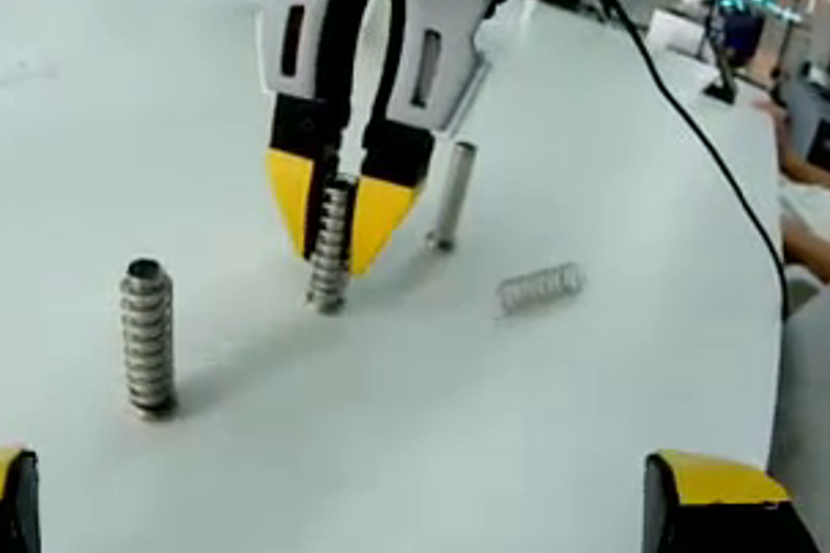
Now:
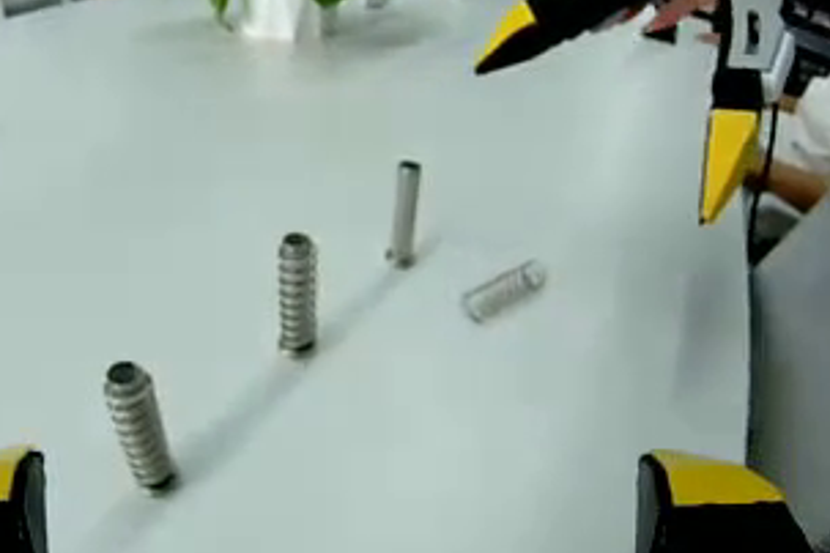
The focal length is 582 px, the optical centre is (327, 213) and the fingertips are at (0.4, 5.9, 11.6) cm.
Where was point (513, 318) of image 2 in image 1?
[546, 316]
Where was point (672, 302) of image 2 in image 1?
[704, 330]
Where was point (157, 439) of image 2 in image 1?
[164, 357]
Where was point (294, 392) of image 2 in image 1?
[315, 348]
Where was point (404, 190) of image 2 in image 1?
[455, 170]
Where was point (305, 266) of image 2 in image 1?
[348, 214]
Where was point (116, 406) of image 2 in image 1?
[130, 304]
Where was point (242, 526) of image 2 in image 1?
[239, 467]
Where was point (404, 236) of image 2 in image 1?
[447, 219]
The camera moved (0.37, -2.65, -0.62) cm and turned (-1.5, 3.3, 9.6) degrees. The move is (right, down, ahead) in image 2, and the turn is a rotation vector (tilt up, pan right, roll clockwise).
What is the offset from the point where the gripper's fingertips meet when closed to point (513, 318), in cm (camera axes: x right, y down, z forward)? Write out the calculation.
Same point in image 1: (546, 316)
Lens distortion: small
Without the rotation = (546, 316) rotated by (1.5, -3.3, -9.6) degrees = (520, 264)
Disparity in y = 264 − 318 = -54 px
Pixels from centre = 264 − 213 = 51 px
Depth = (focal length × move down − pixels from centre × move ahead) / disparity = (582 × (-2.65) − 51 × (-0.62)) / (-54) = (-1542.3 − (-31.62)) / (-54) = -1510.68 / (-54) = 28.0 cm
Right of the camera ≈ 9.4 cm
Down from the camera ≈ 5.3 cm
From the fingertips = (right, down, depth) − fingertips = (9.4, 5.3, 28.0) − (0.4, 5.9, 11.6) = (9.0, -0.6, 16.4) cm
Between the fingers? no
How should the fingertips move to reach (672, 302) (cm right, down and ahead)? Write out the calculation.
Same point in image 1: (704, 330)
Lens distortion: too large to triangulate
Depth ≈ 28.6 cm
Right of the camera ≈ 19.6 cm
Down from the camera ≈ 5.1 cm
From the fingertips = (right, down, depth) − fingertips = (19.6, 5.1, 28.6) − (0.4, 5.9, 11.6) = (19.2, -0.8, 17.0) cm
Between the fingers? no
